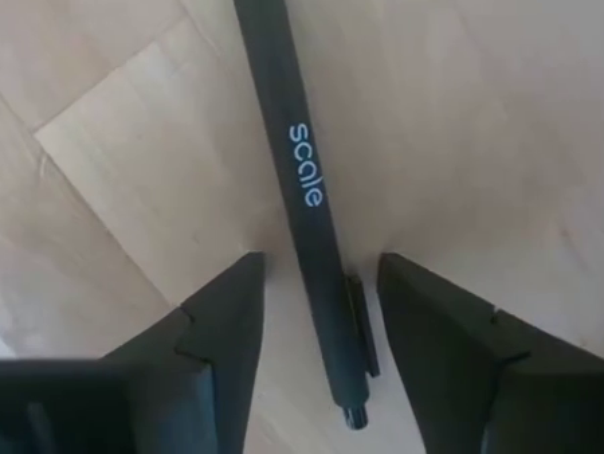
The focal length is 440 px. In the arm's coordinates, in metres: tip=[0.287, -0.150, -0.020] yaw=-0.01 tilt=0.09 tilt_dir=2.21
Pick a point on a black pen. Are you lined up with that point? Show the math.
Black pen: at (304, 184)
Where the gripper would land: (319, 285)
Offset right in the image: about -0.004 m
Offset up in the image: about 0.030 m
Image right, in the arm's axes = (cos(yaw), sin(yaw)) = (cos(-0.01), sin(-0.01)) = (1.000, -0.010)
Image up, in the arm's axes = (-sin(yaw), cos(yaw)) = (0.010, 1.000)
Move = offset right * image right + offset up * image up = -0.004 * (1.000, -0.010) + 0.030 * (0.010, 1.000) = (-0.004, 0.030) m
Goal = tip + move = (0.287, -0.150) + (-0.004, 0.030) = (0.283, -0.120) m
Distance to move = sqrt((-0.004)^2 + 0.030^2) = 0.030 m
Lined up (within 0.02 m)? 0.030 >= 0.02, so no
